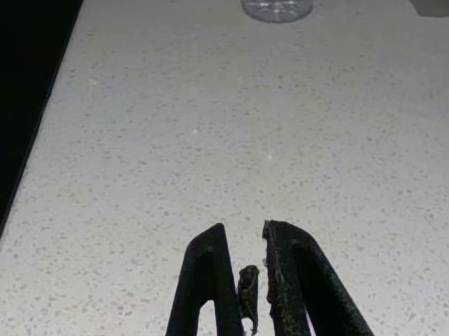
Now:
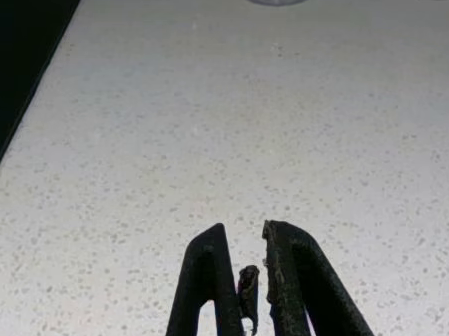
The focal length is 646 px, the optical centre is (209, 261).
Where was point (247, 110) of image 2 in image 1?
[247, 156]
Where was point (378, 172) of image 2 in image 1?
[373, 234]
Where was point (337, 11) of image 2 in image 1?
[338, 31]
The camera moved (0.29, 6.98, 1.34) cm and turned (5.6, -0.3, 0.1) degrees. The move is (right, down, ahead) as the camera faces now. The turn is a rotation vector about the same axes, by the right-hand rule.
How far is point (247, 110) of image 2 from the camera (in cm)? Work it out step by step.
Match in image 1: (247, 156)
Lens distortion: small
Corrected for the turn = (247, 156) rotated by (-5.6, 0.3, -0.1) degrees = (250, 220)
Disparity in y = 220 - 110 = 110 px
Pixels from centre = 220 - 261 = -41 px
Depth = (focal length * move down - pixels from centre * move ahead) / disparity = (646 * 6.98 - (-41) * 1.34) / 110 = (4509.08 - (-54.94)) / 110 = 4564.02 / 110 = 41.5 cm
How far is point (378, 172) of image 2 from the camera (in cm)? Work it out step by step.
Match in image 1: (373, 234)
Lens distortion: small
Corrected for the turn = (373, 234) rotated by (-5.6, 0.3, -0.1) degrees = (377, 297)
Disparity in y = 297 - 172 = 125 px
Pixels from centre = 297 - 261 = 36 px
Depth = (focal length * move down - pixels from centre * move ahead) / disparity = (646 * 6.98 - 36 * 1.34) / 125 = (4509.08 - 48.24) / 125 = 4460.84 / 125 = 35.7 cm
